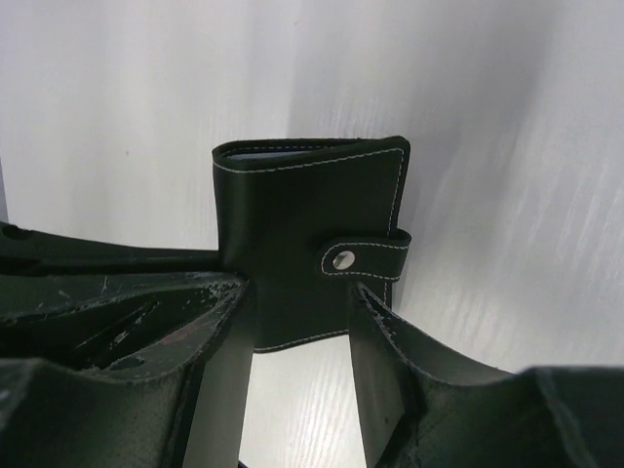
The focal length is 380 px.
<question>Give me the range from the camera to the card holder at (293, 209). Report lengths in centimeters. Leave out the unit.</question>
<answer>14</answer>
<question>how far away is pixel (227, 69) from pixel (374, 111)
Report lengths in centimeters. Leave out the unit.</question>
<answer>10</answer>
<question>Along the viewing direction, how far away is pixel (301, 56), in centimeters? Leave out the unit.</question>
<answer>20</answer>
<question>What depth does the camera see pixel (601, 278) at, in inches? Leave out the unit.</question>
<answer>6</answer>
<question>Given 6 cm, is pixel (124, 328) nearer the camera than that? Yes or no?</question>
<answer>No</answer>
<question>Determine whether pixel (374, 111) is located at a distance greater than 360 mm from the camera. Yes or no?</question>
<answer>No</answer>
